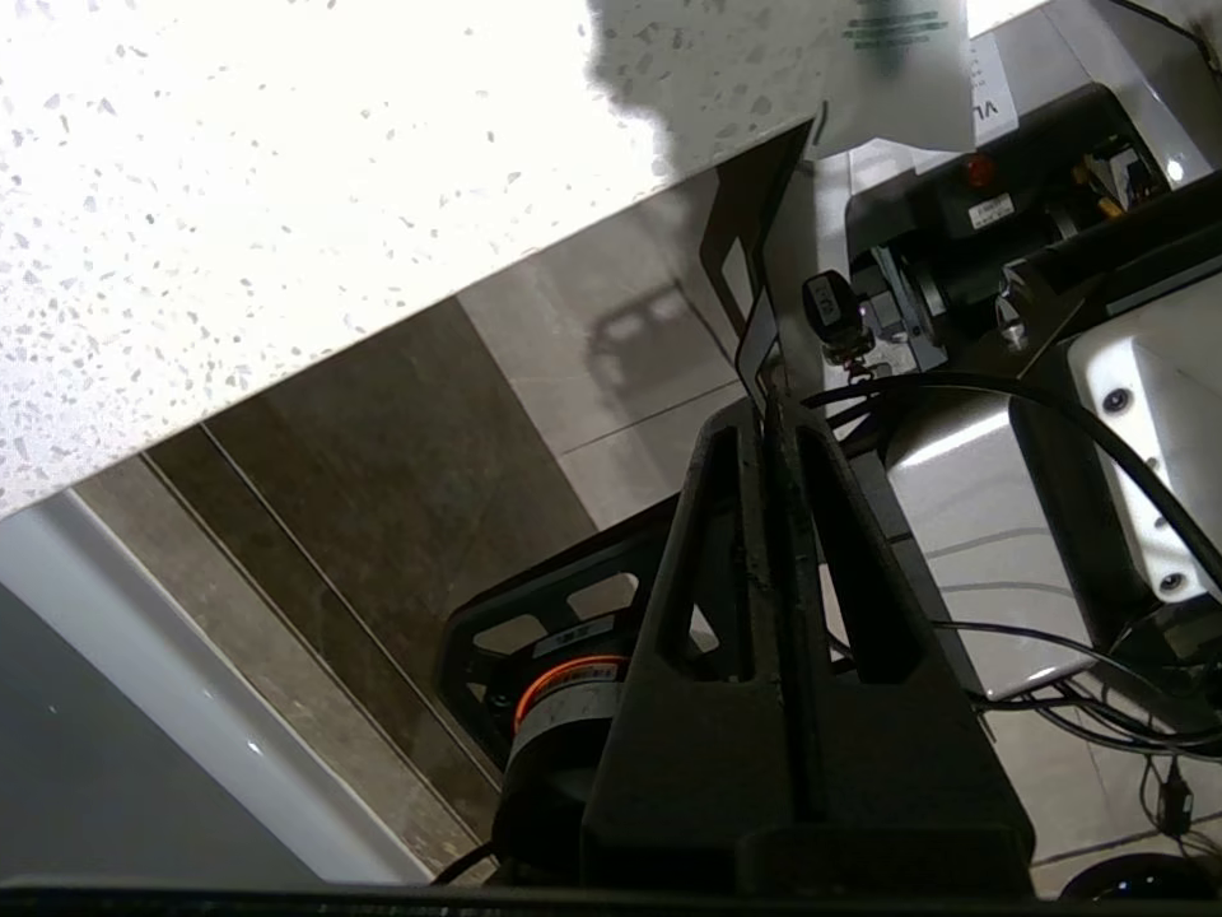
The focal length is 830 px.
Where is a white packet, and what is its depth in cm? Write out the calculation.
Location: (900, 65)
Endpoints: (827, 79), (968, 73)
Span in pixels = sqrt((968 - 827)^2 + (79 - 73)^2) = 141 px
Actual span ≈ 3.0 cm
Depth = focal length * actual span / span in pixels = 830 * 3.0 / 141 = 17.7 cm
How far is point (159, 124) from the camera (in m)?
0.207
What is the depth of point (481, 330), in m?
1.082
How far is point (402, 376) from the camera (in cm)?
87.5
